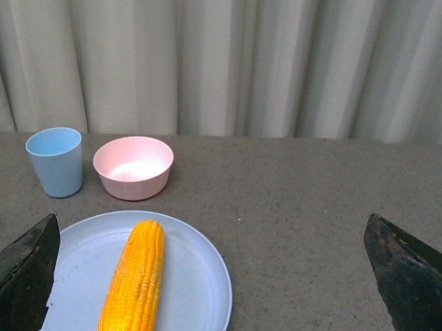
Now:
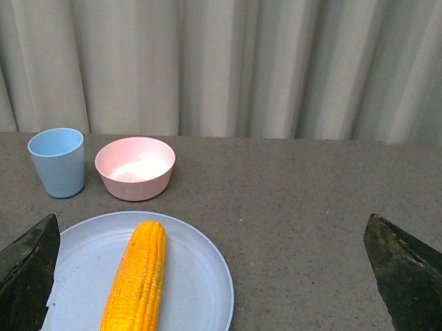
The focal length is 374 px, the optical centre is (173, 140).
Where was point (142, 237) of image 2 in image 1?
[140, 236]
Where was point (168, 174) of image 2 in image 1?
[167, 173]
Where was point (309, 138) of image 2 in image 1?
[308, 137]
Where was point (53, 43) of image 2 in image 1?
[51, 42]
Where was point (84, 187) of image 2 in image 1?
[82, 186]
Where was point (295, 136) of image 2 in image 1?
[294, 135]
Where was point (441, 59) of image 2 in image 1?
[440, 58]
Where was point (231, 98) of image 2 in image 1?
[229, 97]
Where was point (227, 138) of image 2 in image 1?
[226, 137]
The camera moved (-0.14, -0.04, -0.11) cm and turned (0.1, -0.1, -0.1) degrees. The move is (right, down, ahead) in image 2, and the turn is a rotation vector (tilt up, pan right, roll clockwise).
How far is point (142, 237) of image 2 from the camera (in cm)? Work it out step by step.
Same point in image 1: (140, 236)
Lens distortion: small
Without the rotation = (140, 236) rotated by (-0.1, 0.1, 0.1) degrees = (140, 237)
Disparity in x = 140 - 142 = -2 px, too small to triangulate
Depth by eye ≈ 41.9 cm
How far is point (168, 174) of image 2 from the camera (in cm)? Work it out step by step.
Same point in image 1: (167, 173)
Lens distortion: small
Without the rotation = (167, 173) rotated by (-0.1, 0.1, 0.1) degrees = (168, 174)
Disparity in x = 168 - 168 = 0 px, too small to triangulate
Depth by eye ≈ 54.2 cm
